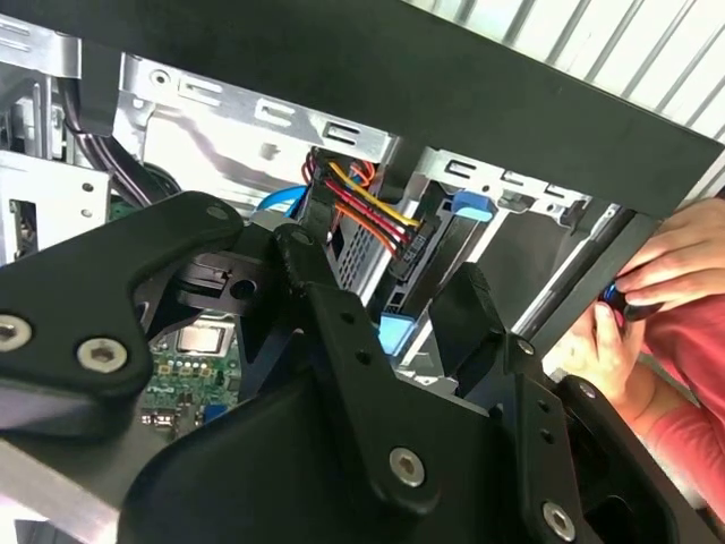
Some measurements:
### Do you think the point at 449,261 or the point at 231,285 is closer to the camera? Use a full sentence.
Of the point at 449,261 and the point at 231,285, the lower depth value goes to the point at 231,285.

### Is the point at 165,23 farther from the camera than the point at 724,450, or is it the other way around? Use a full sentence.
Of the point at 165,23 and the point at 724,450, the camera is farther from the point at 724,450.

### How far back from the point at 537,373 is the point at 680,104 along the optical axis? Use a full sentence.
The depth of the point at 680,104 exceeds that of the point at 537,373 by 10.0 in.

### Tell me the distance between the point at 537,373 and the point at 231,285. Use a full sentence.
The 3D distance between the point at 537,373 and the point at 231,285 comes to 3.2 in.

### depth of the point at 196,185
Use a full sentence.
The scene depth at the point at 196,185 is 12.9 in.

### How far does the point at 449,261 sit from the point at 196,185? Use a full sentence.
The distance from the point at 196,185 to the point at 449,261 is 8.1 in.

